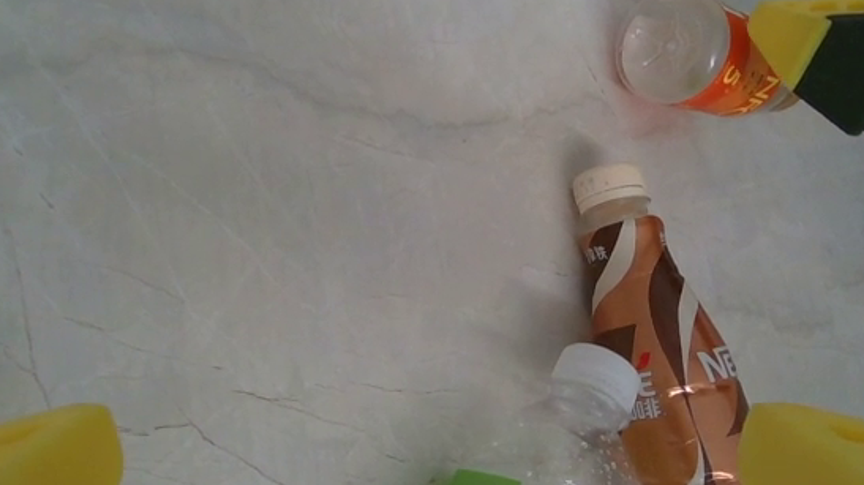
Answer left or right: which side of the brown bottle @ (683, 433) is the hand on in the photo? -> Left
Hey, if I nudge the gripper 5.1 centimeters forward, are the fingertips going to end up short of the brown bottle @ (683, 433)? Yes or no? -> Yes
